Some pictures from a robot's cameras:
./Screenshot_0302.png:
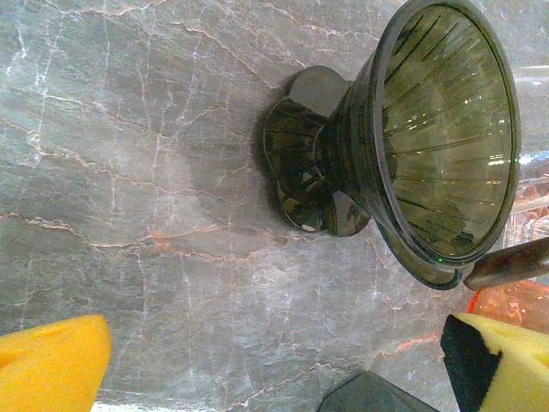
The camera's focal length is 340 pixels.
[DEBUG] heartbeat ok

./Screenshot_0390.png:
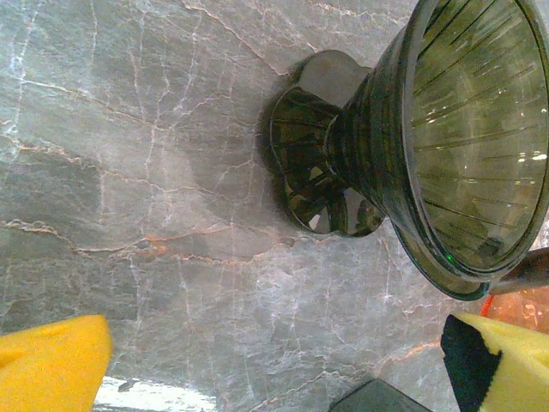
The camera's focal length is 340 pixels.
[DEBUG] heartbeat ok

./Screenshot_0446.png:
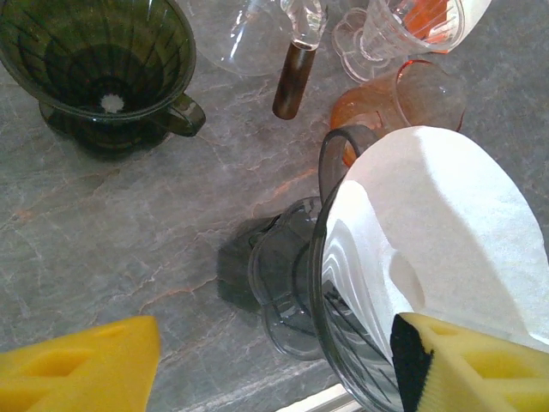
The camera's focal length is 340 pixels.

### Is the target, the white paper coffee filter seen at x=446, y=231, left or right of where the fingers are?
right

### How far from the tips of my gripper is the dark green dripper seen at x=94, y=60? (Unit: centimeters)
around 24.1 cm

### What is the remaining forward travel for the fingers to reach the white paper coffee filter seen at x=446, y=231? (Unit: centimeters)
around 6.3 cm

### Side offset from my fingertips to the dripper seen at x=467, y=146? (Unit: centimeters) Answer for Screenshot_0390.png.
right: 9.0 cm

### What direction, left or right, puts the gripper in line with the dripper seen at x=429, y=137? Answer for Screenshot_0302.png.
right

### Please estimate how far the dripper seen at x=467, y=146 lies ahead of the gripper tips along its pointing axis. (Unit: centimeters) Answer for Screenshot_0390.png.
around 8.6 cm

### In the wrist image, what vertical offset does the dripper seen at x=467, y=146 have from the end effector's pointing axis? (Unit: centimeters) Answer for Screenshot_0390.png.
up: 2.9 cm

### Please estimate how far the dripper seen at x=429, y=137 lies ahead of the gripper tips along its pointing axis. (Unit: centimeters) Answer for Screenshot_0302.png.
around 10.6 cm

